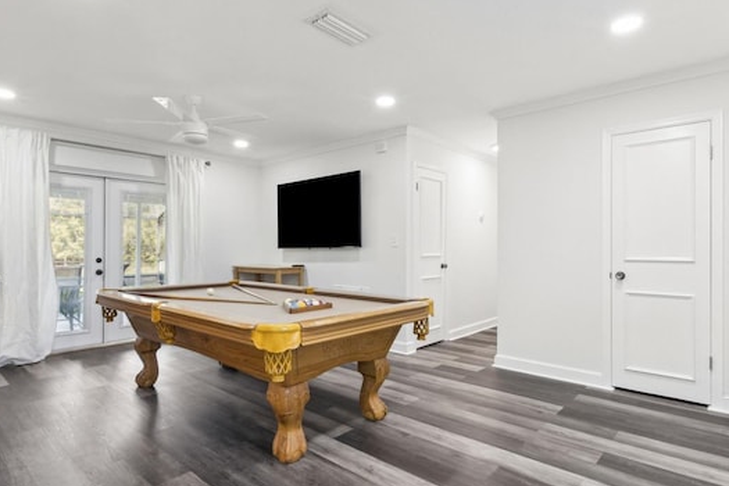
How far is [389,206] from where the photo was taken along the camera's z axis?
15.7ft

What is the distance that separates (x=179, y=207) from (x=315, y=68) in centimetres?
308

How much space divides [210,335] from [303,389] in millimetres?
611

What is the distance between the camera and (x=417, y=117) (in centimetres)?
435

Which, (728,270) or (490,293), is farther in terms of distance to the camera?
(490,293)

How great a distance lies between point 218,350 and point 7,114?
371cm

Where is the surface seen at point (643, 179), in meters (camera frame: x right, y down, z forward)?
(2.19, -0.49, 3.33)

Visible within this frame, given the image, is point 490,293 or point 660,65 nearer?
point 660,65

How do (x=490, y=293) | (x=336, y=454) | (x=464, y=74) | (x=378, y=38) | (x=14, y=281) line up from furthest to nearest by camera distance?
1. (x=490, y=293)
2. (x=14, y=281)
3. (x=464, y=74)
4. (x=378, y=38)
5. (x=336, y=454)

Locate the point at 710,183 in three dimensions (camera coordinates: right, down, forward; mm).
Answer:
(2484, -421, 3039)

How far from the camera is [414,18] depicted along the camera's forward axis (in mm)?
2521

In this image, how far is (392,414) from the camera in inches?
113

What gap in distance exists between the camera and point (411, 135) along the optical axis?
185 inches

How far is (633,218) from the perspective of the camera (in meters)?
3.36

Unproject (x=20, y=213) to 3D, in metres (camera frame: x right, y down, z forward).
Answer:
(-3.49, -0.30, 4.24)

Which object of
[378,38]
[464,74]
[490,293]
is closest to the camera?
[378,38]

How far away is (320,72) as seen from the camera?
3.27 metres

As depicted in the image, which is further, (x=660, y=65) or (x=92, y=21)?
(x=660, y=65)

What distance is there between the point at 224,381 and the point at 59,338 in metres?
2.39

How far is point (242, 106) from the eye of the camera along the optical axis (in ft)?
13.1

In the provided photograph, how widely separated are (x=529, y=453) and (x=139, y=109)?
432cm

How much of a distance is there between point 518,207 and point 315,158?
9.00 feet

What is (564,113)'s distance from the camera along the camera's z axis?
3.73 metres
